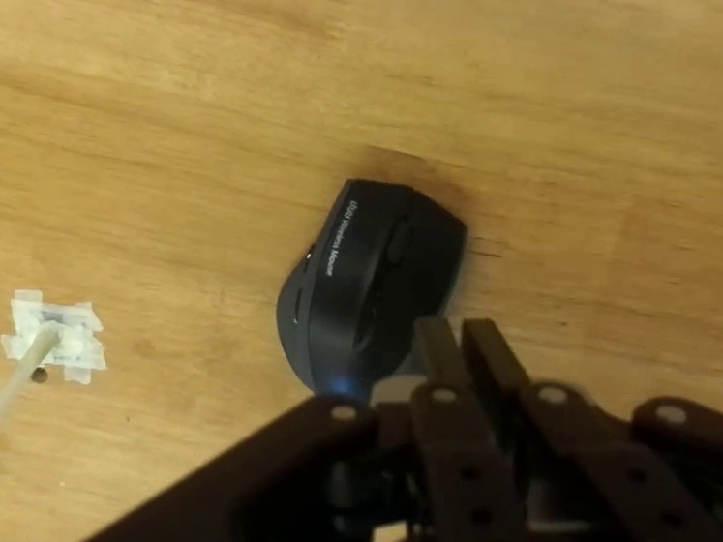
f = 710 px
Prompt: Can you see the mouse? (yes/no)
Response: yes

